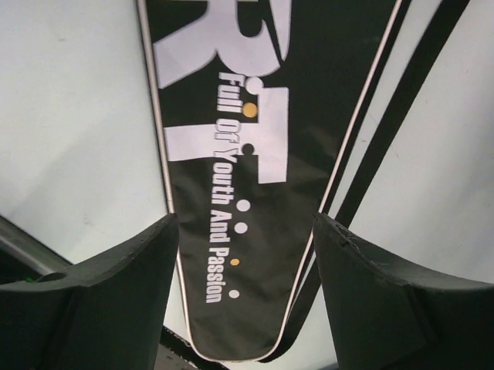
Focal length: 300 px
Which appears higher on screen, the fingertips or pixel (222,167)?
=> pixel (222,167)
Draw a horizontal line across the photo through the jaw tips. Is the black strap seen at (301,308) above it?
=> no
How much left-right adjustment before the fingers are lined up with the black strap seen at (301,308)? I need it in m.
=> right: 0.07
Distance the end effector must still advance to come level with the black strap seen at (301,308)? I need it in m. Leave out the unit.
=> 0.03
